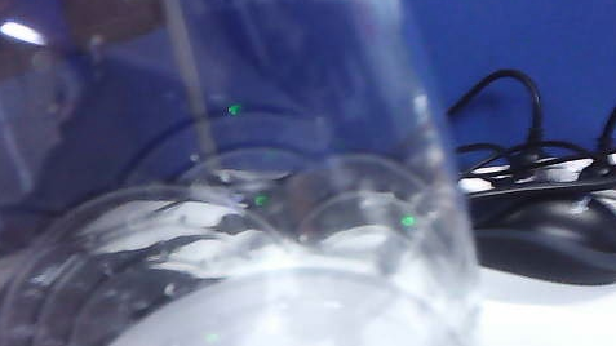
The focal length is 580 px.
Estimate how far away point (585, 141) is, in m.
0.48
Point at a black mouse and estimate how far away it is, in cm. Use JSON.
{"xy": [564, 239], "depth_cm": 28.0}
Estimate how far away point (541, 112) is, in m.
0.49
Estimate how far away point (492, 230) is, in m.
0.31
